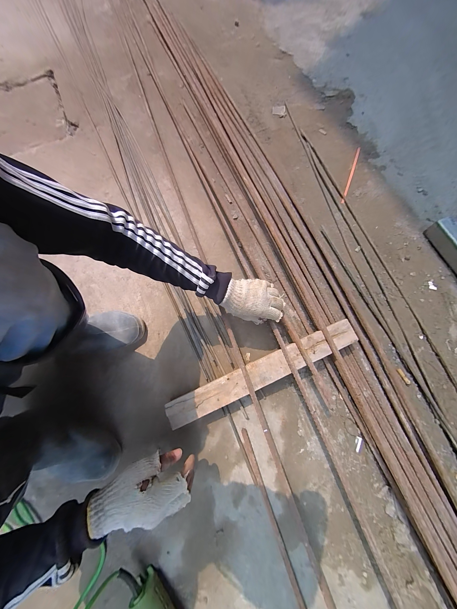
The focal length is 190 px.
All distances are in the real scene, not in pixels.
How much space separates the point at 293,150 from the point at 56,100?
120.4 cm

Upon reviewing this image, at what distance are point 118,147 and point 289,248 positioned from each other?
79.8 centimetres

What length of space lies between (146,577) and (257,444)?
1.185 feet

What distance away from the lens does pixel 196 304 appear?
57.3 centimetres

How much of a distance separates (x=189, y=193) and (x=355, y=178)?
63.7 cm

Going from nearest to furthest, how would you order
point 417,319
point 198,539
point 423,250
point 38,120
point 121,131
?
point 198,539 < point 417,319 < point 423,250 < point 121,131 < point 38,120

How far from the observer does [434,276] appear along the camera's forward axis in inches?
23.47

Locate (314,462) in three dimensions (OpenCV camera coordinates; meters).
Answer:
(0.206, 0.378, 0.459)

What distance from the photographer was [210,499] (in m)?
0.452

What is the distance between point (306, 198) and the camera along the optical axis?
0.700 m

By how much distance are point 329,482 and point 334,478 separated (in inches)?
0.59

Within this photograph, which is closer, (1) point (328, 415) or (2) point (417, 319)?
(1) point (328, 415)

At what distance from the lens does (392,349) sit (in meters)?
0.525

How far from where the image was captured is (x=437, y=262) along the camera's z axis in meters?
0.611

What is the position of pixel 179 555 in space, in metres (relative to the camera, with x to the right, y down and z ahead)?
(-0.112, 0.569, 0.435)

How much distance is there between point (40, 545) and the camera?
24.8cm

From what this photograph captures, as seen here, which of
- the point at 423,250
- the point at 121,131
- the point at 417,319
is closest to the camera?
the point at 417,319

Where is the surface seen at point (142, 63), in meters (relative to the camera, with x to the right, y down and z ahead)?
(-0.451, -1.263, 1.006)

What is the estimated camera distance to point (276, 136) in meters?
0.854

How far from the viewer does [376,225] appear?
2.147ft

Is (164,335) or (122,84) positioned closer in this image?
(164,335)

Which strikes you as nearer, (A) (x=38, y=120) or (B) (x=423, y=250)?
(B) (x=423, y=250)

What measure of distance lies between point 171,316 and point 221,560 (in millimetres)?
575
